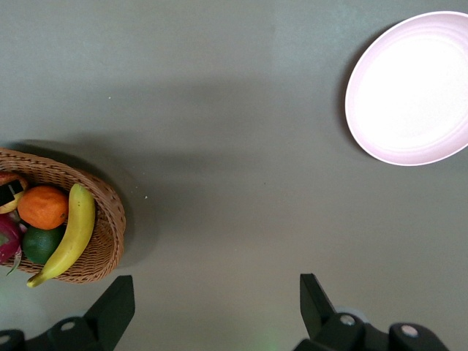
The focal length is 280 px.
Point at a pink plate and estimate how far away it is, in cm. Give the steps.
Pixel: (412, 88)
Edges: (406, 20), (406, 165)
Span in pixels = 165 - 20 = 145 px
True span: about 19.3 cm
Distance = focal length * true span / span in pixels = 280 * 19.3 / 145 = 37.3 cm
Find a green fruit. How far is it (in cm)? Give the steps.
Pixel: (41, 244)
Edges: (26, 233), (56, 248)
Span in pixels = sqrt((56 - 26)^2 + (248 - 233)^2) = 34 px
True span: about 5.8 cm
Distance = focal length * true span / span in pixels = 280 * 5.8 / 34 = 47.8 cm
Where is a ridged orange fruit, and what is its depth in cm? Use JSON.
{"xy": [44, 207], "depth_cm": 45.8}
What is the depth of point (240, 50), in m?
0.403
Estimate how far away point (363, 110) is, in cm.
40.3
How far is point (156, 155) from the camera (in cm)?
47.9
